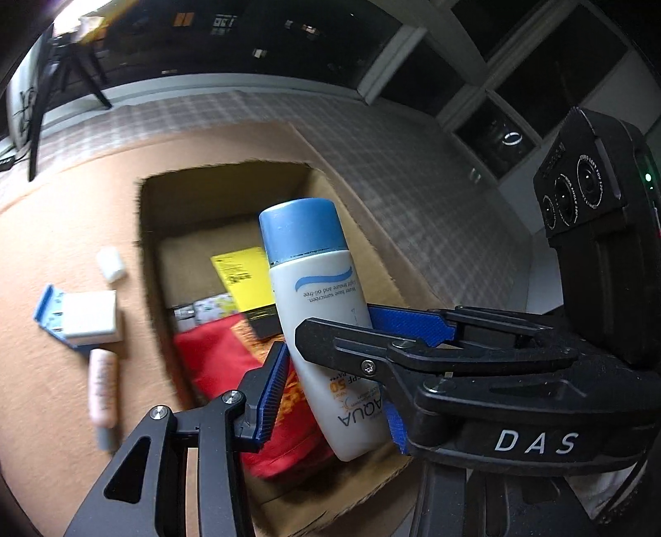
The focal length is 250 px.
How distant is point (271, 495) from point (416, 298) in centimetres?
26.5

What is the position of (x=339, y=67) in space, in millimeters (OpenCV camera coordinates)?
(21, -592, 517)

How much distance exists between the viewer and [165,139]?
24.3cm

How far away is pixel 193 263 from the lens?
19.0 cm

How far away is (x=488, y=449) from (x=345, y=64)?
2.624ft

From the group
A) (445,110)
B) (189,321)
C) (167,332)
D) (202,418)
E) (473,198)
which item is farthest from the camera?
(445,110)

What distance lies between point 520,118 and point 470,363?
1472 millimetres

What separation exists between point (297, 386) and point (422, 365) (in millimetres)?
94

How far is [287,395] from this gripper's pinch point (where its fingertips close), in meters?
0.039

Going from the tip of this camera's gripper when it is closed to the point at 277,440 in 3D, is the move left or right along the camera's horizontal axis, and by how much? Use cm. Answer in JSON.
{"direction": "left", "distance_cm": 2.9}

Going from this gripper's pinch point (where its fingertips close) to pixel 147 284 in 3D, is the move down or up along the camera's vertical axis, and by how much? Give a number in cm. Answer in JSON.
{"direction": "up", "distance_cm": 3.3}

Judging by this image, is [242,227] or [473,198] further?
[473,198]

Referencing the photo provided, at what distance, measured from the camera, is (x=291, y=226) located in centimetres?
11.4

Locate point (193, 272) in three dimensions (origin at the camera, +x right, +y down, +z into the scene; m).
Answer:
(-0.114, -0.007, 0.186)

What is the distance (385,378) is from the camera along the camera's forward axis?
7.2 cm

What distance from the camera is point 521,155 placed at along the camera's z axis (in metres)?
0.921

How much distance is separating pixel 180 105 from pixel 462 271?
1.868 ft

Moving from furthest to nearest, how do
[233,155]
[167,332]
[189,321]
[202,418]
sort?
1. [233,155]
2. [189,321]
3. [167,332]
4. [202,418]

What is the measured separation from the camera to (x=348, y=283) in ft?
0.393

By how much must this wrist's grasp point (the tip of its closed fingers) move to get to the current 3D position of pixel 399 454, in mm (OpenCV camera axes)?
(48, 87, 14)

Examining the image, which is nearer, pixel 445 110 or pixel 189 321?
pixel 189 321

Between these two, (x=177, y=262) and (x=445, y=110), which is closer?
(x=177, y=262)

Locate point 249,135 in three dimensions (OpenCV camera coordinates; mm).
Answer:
(-121, -216, 316)

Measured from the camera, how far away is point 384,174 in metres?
0.436

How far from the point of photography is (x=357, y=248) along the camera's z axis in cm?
21.9

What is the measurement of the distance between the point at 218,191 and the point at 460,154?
112.3cm

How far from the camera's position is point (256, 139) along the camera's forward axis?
1.039ft
